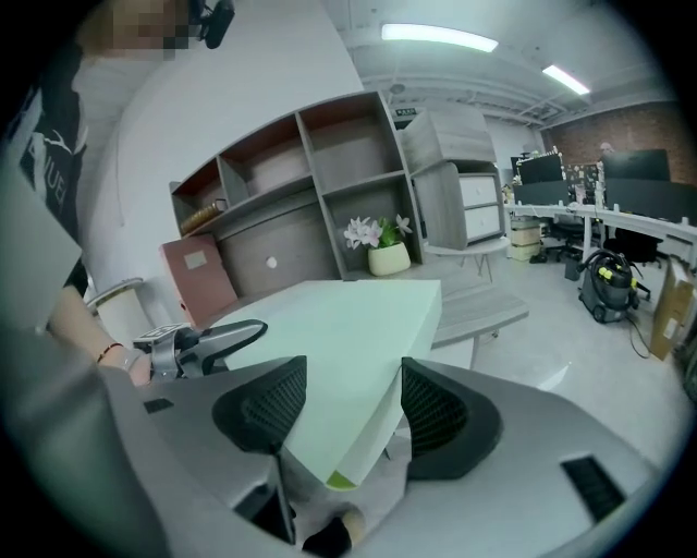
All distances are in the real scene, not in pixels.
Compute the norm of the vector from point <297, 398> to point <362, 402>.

3.8 centimeters

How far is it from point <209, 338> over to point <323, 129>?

67.7 centimeters

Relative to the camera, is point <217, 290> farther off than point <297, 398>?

Yes

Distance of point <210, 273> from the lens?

56.2 centimeters

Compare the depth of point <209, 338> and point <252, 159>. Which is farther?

Point <252, 159>

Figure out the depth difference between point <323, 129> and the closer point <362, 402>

37.9 centimeters

